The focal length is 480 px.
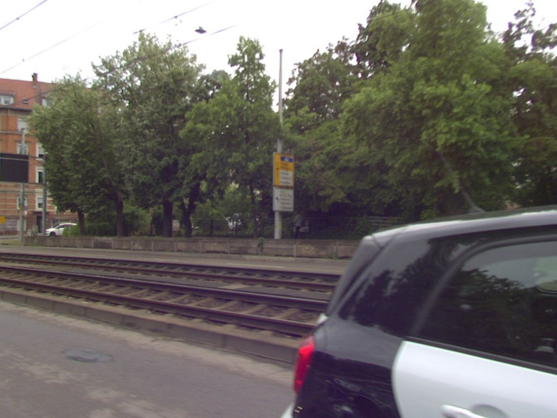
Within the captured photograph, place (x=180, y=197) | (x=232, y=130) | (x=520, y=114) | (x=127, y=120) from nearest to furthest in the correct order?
(x=520, y=114)
(x=232, y=130)
(x=180, y=197)
(x=127, y=120)

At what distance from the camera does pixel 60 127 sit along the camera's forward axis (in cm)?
3798

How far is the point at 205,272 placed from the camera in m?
12.5

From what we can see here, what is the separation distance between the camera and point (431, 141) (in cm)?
1874

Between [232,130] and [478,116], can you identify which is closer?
[478,116]

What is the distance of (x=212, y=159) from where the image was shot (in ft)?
84.2

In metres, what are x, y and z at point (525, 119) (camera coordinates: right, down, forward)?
(10.03, -3.54, 20.35)

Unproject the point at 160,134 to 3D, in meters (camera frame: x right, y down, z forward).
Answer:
(-7.26, -4.46, 29.28)

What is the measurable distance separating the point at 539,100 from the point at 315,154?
11.4 meters

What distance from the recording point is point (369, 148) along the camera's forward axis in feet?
88.7

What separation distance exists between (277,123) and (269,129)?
62 cm

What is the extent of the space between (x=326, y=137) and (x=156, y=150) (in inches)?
410

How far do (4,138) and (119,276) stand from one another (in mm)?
60509

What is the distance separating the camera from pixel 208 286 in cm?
1032

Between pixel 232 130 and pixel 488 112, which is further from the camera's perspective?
pixel 232 130

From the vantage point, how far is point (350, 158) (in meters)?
26.6

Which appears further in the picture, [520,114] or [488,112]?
[520,114]

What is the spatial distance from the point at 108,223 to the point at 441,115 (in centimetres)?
3812

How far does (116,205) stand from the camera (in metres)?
36.6

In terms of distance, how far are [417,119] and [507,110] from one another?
4.91 metres

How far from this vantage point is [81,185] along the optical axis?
3546cm

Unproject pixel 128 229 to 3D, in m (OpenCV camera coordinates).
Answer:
(-13.39, 1.73, 42.10)

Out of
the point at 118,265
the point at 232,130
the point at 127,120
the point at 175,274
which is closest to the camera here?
the point at 175,274
